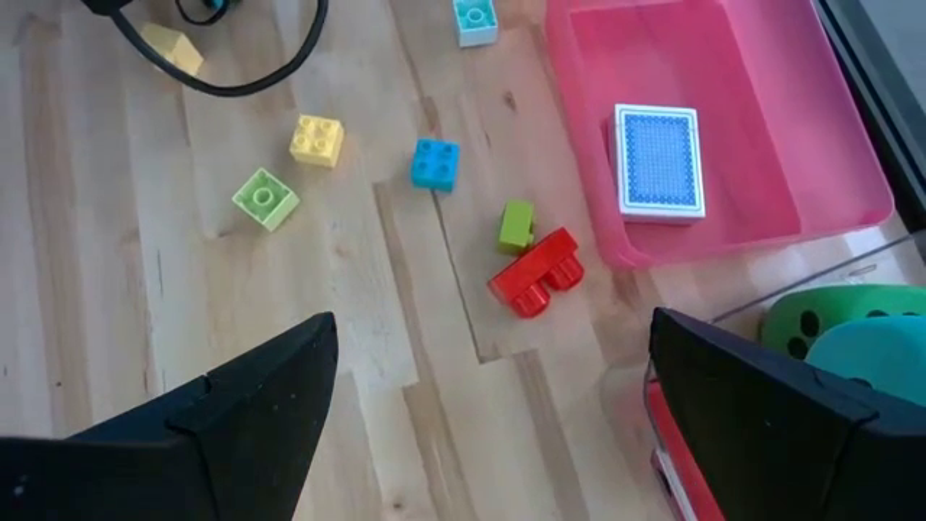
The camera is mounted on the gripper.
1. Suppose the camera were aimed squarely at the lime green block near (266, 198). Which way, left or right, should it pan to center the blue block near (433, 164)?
Right
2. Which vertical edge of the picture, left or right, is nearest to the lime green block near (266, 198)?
Left
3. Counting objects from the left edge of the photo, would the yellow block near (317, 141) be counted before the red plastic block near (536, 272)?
Yes
